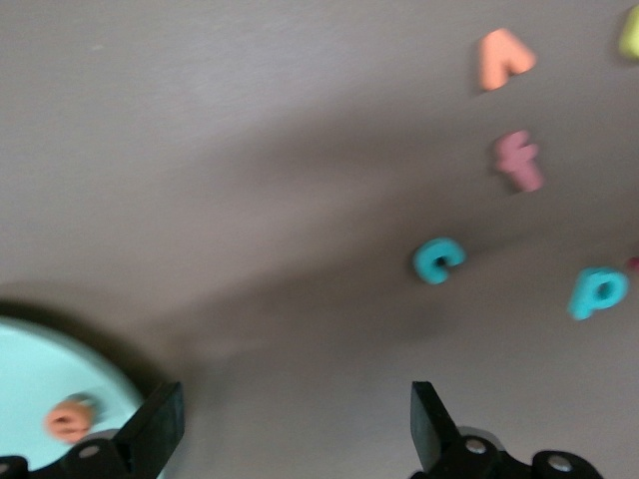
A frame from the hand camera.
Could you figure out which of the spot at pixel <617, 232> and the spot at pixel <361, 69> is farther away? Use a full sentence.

Between the spot at pixel <617, 232> and the spot at pixel <361, 69>, the one lying at greater depth is the spot at pixel <617, 232>.

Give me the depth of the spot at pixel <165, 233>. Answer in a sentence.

The camera's distance to the spot at pixel <165, 233> comes out to 21.5 cm.

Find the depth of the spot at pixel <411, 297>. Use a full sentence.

Measured from the camera, the spot at pixel <411, 297> is 23.1 cm away.

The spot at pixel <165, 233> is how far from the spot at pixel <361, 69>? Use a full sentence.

The vector from the spot at pixel <361, 69> to the spot at pixel <165, 233> has a length of 13.5 cm.

